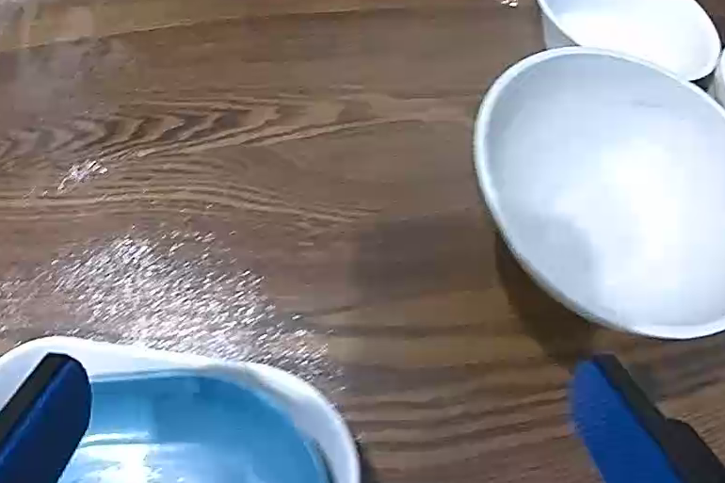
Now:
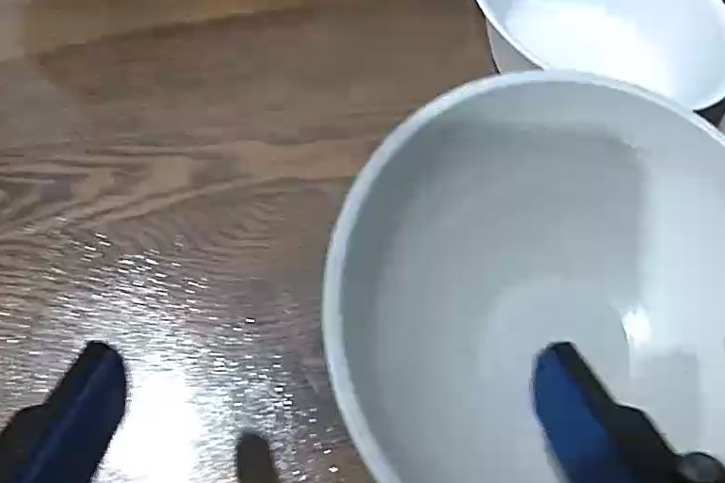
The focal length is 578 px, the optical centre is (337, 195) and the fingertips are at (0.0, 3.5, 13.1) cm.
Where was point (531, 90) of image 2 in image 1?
[583, 60]
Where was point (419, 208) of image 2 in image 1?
[511, 131]
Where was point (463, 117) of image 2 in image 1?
[537, 76]
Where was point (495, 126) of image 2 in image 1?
[558, 84]
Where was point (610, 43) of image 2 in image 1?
[629, 37]
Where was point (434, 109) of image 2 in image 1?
[518, 68]
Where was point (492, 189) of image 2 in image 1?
[554, 125]
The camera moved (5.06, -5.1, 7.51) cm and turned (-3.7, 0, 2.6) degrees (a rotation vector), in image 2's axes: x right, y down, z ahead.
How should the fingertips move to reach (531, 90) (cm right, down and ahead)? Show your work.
Match in image 1: (583, 60)
Lens distortion: too large to triangulate
Depth ≈ 15.8 cm
Right of the camera ≈ 5.6 cm
Down from the camera ≈ -3.0 cm
Offset = (right, down, depth) - fingertips = (5.6, -3.0, 15.8) - (0.0, 3.5, 13.1) = (5.6, -6.5, 2.7) cm
Between the fingers? no
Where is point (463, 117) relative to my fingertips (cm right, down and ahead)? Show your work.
Match in image 1: (537, 76)
Lens distortion: too large to triangulate
Depth ≈ 15.4 cm
Right of the camera = (x - centre x) · depth / focal length = (463 - 337) · 15.4 / 578 = 3.4 cm
Down from the camera = (y - centre y) · depth / focal length = (117 - 195) · 15.4 / 578 = -2.1 cm
Offset = (right, down, depth) - fingertips = (3.4, -2.1, 15.4) - (0.0, 3.5, 13.1) = (3.4, -5.6, 2.3) cm
Between the fingers? no
